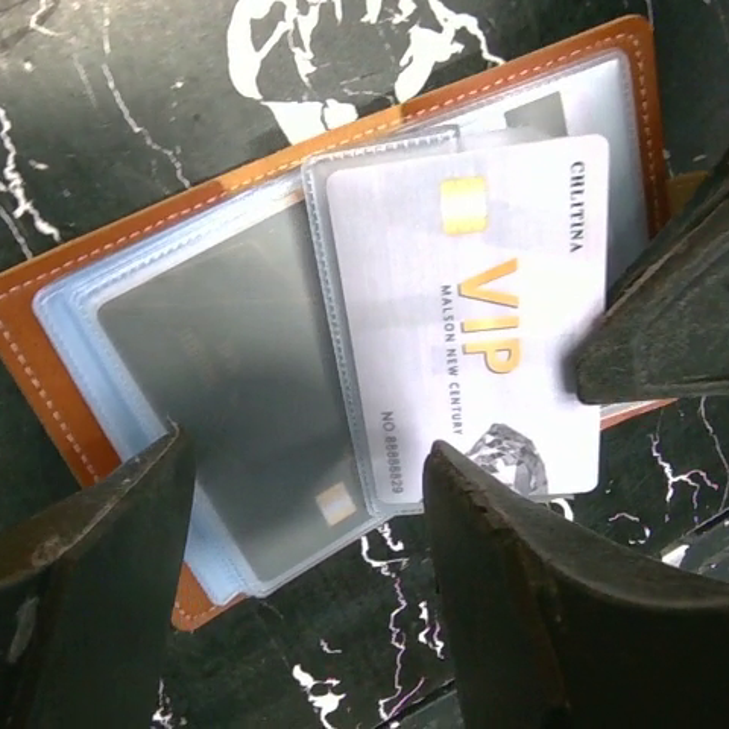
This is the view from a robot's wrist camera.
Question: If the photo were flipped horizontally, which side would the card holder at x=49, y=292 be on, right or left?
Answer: right

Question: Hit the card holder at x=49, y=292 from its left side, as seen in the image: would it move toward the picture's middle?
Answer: yes

